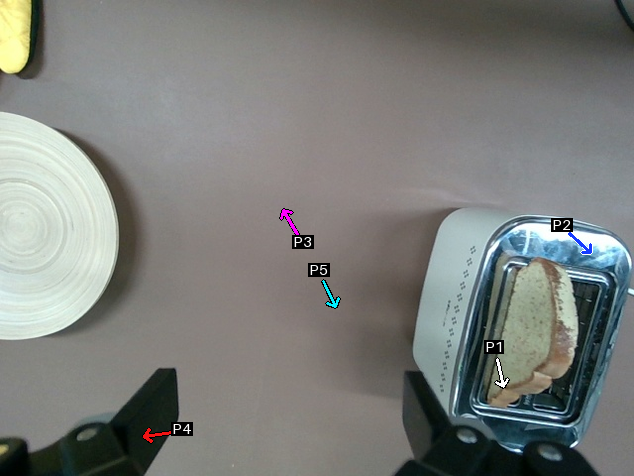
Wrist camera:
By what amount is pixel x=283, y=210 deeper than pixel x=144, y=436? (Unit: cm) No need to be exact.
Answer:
42 centimetres
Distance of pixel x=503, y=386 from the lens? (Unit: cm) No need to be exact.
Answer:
37 centimetres
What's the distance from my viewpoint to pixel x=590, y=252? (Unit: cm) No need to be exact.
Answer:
37 centimetres
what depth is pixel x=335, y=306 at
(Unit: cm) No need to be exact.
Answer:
56 centimetres
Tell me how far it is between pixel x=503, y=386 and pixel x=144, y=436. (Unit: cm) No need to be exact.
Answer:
35 centimetres
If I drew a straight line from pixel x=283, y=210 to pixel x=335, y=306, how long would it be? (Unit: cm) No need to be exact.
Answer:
16 centimetres
